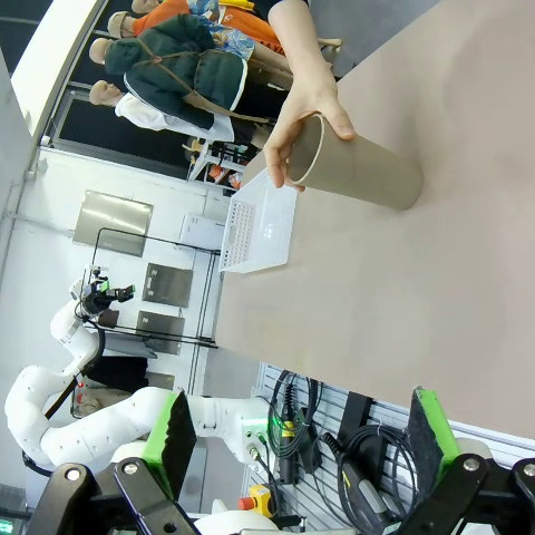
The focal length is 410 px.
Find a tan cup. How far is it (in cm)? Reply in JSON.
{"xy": [358, 169], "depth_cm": 44.7}
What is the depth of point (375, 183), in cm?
46.6
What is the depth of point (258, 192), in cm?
103.6
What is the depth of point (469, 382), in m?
0.377
